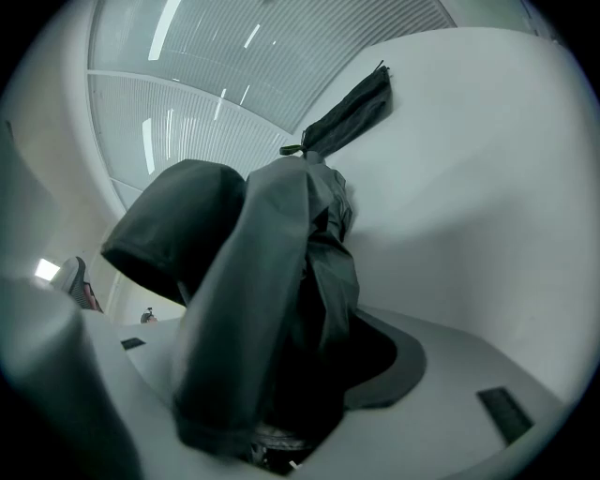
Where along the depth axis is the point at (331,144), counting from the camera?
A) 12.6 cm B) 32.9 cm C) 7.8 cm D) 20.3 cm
D
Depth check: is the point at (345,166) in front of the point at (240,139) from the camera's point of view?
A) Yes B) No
A
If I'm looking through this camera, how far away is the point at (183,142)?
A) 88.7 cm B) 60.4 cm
B
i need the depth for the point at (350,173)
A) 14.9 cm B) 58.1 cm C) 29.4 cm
A
